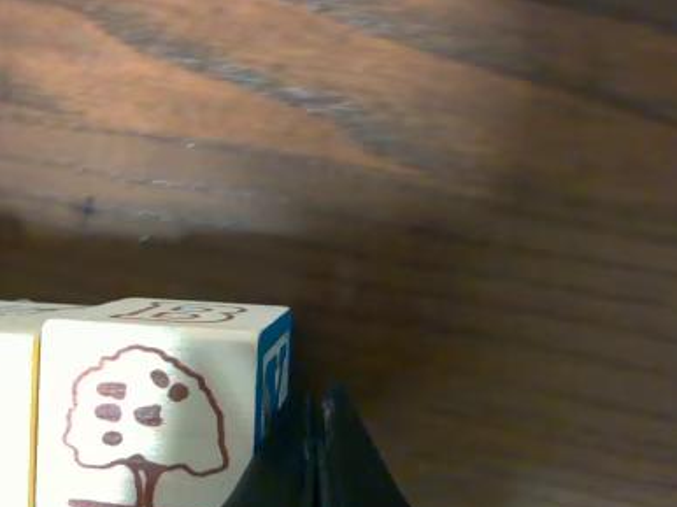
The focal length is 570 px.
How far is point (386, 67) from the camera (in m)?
0.10
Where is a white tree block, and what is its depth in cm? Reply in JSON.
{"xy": [163, 369], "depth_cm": 7.4}
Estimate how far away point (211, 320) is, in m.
0.08
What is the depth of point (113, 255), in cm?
10.7
